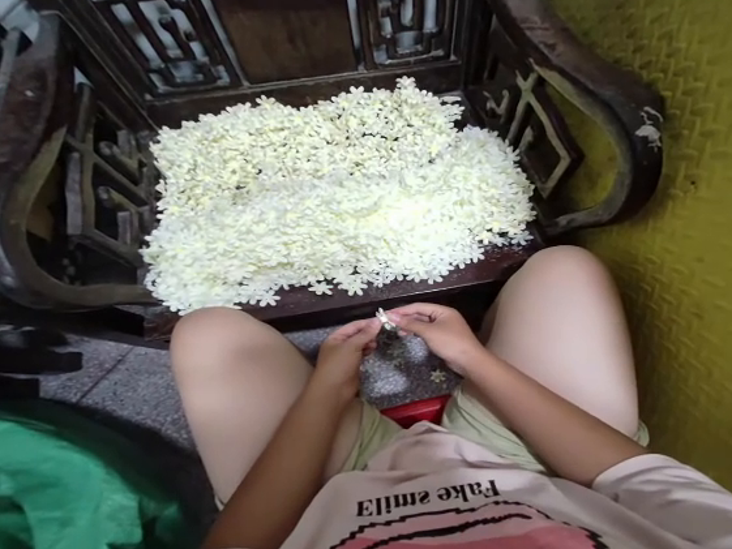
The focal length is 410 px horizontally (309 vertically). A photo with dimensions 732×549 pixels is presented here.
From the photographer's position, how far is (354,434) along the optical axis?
409 millimetres

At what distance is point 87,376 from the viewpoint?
92.6cm

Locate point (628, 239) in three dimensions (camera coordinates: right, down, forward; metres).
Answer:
(0.311, -0.054, 0.464)

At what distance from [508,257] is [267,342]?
0.373 m

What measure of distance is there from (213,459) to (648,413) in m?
0.500

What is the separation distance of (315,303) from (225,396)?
0.220 m

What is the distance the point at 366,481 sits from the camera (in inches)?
13.39

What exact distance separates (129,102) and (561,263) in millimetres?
703

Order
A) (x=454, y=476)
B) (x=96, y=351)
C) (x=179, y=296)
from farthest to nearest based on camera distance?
1. (x=96, y=351)
2. (x=179, y=296)
3. (x=454, y=476)

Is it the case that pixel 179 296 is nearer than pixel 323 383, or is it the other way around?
pixel 323 383

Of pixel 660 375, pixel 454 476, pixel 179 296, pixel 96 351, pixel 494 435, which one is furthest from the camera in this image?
pixel 96 351

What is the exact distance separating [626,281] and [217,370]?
0.484 m

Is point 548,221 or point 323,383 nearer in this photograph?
point 323,383

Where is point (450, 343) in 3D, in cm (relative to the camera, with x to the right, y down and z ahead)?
(8.7, 9.3, 40.6)

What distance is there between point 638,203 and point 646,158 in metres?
0.056

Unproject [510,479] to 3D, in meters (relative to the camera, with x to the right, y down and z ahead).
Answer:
(0.120, 0.225, 0.318)

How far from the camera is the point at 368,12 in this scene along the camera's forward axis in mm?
602

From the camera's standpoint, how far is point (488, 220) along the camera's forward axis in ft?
1.960

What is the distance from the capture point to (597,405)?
0.376 meters

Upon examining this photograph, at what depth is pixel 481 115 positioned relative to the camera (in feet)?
2.277

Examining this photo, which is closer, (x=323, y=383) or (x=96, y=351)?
(x=323, y=383)

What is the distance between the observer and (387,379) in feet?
2.769

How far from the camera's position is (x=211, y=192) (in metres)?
0.660
